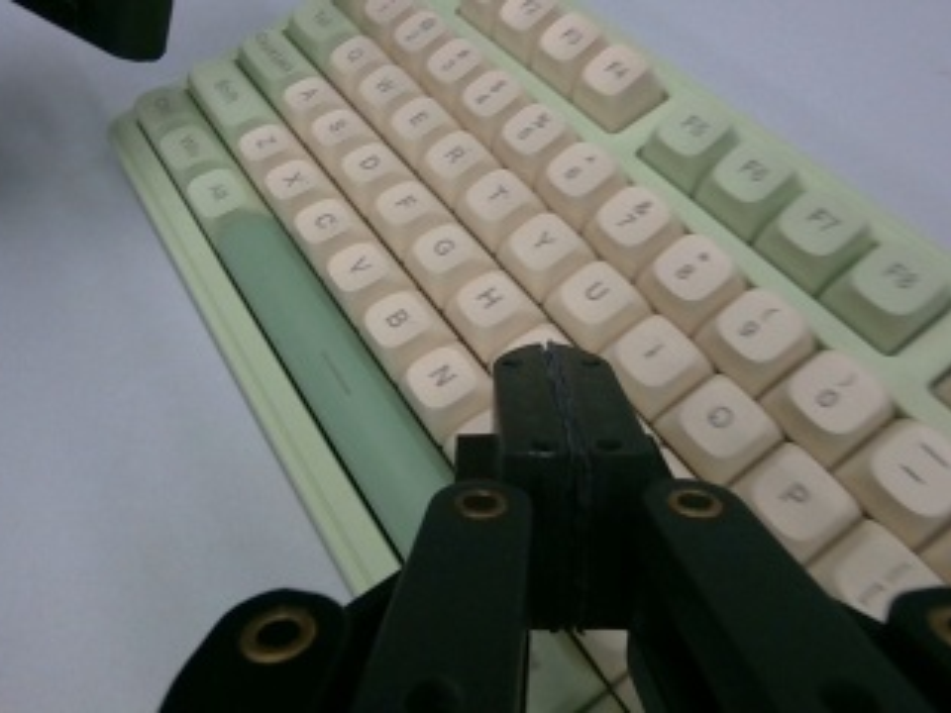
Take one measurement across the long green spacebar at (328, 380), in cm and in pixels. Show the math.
Real size ≈ 1.7 cm
Edges: (304, 396), (370, 355)
Size in the image = √((370 − 304)² + (396 − 355)²) = 78 px
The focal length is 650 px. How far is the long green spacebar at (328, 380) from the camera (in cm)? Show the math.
Distance = focal length × real size / size in the image = 650 × 1.7 / 78 = 14.2 cm
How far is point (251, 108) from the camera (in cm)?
19.2
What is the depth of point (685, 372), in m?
0.13
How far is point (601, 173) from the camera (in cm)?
15.4
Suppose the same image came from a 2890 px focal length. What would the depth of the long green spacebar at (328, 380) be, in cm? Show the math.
Distance = focal length × real size / size in the image = 2890 × 1.7 / 78 = 63.0 cm
